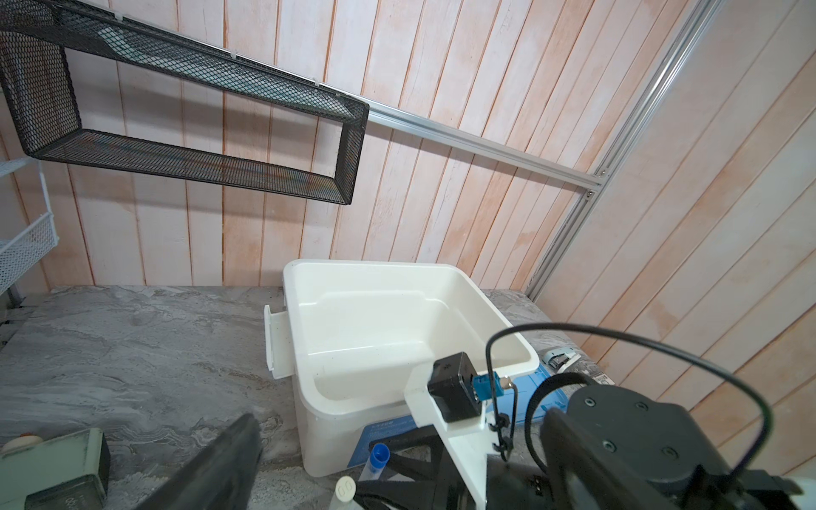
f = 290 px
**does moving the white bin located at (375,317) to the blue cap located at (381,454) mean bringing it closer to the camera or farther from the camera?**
Closer

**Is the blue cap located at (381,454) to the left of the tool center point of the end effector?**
Yes

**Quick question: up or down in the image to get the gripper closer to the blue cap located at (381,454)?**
Down

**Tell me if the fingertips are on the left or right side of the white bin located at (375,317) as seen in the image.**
Right

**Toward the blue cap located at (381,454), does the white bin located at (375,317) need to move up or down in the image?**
Down

